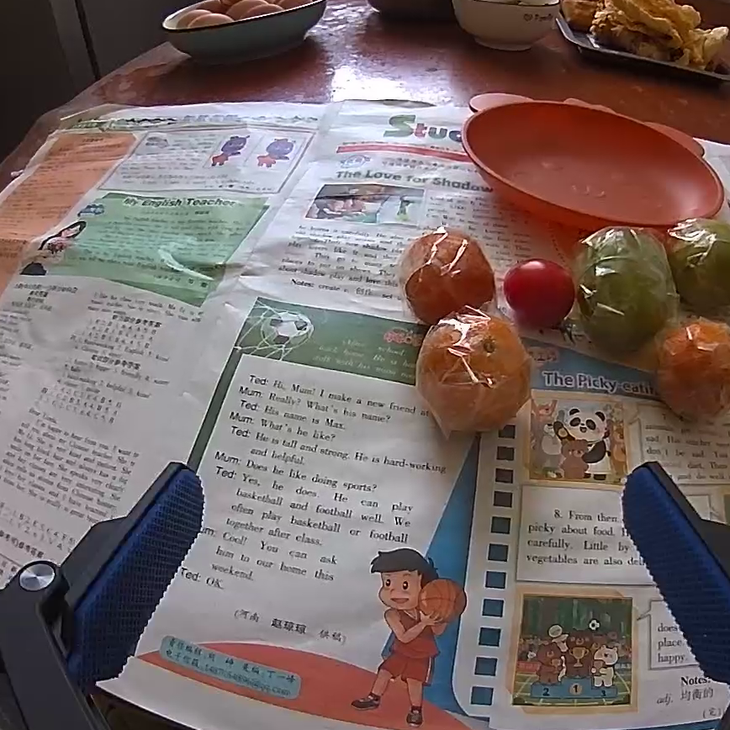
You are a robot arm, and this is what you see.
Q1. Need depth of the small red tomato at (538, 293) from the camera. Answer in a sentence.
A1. I'd say 0.206 m.

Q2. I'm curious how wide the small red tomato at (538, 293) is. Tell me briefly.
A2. Around 0.030 m across.

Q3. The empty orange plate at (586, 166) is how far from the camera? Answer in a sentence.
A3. It's about 0.305 m away.

